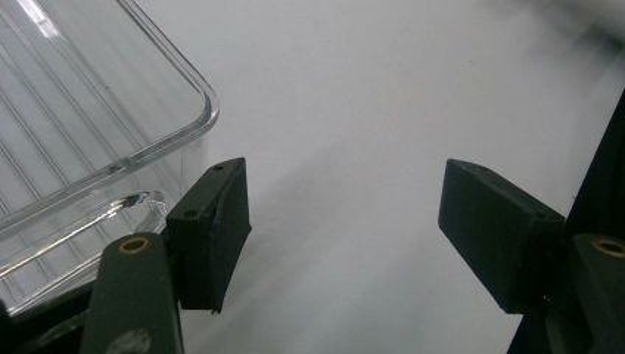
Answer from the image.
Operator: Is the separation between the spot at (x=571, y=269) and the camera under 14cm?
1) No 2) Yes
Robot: 2) Yes
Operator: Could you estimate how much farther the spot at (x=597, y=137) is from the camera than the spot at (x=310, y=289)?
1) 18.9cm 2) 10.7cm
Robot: 2) 10.7cm
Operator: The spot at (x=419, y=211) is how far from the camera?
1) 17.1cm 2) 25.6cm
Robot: 1) 17.1cm
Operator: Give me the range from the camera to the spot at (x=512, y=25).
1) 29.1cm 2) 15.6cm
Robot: 1) 29.1cm
